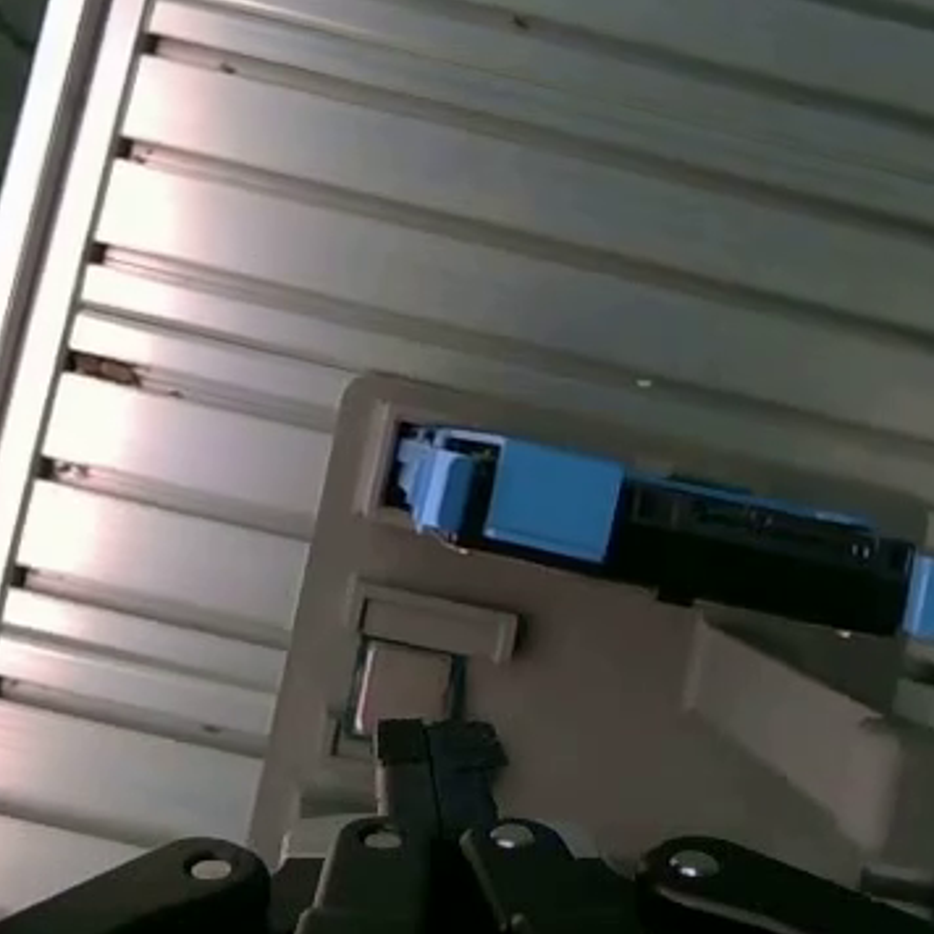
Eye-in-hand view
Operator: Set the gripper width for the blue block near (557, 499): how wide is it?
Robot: 25 millimetres
